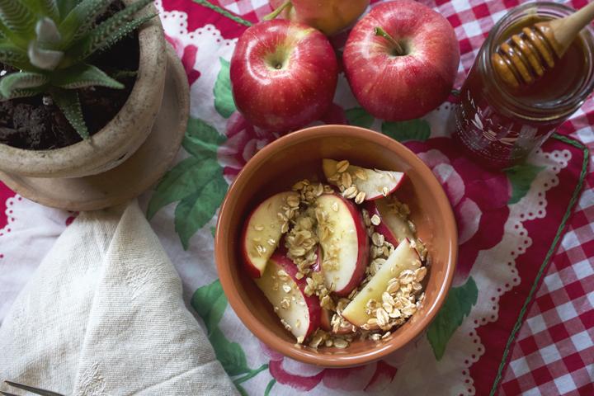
**Question:** depth of the apple slice seen at (341,243)
In centimetres, please. Round it.
**Answer:** 57 cm

**Question:** depth of the bowl rim seen at (266,331)
In centimetres, please. Round it.
**Answer:** 55 cm

**Question:** depth of the terracotta bowl seen at (308,165)
In centimetres, please. Round it.
**Answer:** 61 cm

**Question:** depth of the spot at (124,58)
In centimetres, please. Round it.
**Answer:** 53 cm

**Question:** depth of the whole red apple seen at (283,75)
In centimetres, please. Round it.
**Answer:** 58 cm

**Question:** depth of the spot at (27,317)
In centimetres, please. Round it.
**Answer:** 59 cm

**Question:** Quick one: depth of the spot at (413,299) in centimetres? Round it.
**Answer:** 57 cm

